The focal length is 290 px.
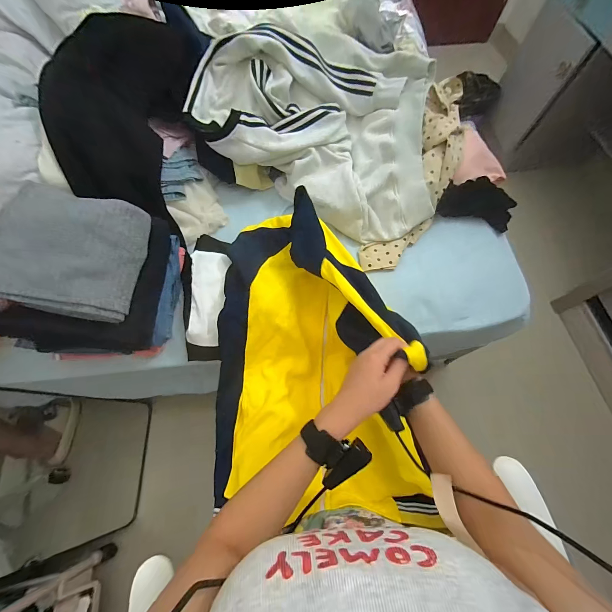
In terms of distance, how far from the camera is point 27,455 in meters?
1.351

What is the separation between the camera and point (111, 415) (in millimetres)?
1417

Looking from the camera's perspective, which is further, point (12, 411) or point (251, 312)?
point (12, 411)

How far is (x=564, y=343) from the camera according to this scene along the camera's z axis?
3.749ft

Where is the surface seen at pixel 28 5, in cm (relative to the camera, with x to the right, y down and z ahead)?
(-74.6, -81.0, 77.0)

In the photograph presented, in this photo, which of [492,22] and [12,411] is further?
[492,22]

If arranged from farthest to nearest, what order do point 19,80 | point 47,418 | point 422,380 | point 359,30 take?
point 47,418
point 19,80
point 359,30
point 422,380

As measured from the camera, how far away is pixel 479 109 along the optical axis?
4.264ft

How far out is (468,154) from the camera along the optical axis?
0.703 metres

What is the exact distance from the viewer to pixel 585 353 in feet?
3.514

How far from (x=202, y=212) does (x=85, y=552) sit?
1130mm

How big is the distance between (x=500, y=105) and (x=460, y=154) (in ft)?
3.710

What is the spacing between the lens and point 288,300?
1.900ft

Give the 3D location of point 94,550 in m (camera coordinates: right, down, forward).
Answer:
(-0.676, 0.782, 0.915)

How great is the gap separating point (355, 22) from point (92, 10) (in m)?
0.605

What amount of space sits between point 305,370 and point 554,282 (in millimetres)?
1675

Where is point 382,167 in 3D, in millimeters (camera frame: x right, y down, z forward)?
(181, -330, 680)

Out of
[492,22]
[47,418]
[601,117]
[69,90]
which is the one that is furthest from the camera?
[492,22]

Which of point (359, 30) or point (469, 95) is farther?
point (469, 95)

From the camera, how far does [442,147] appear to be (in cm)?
67.0

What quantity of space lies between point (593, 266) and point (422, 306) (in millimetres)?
1243

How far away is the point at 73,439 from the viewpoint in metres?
1.306

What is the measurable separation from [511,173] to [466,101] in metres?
0.459
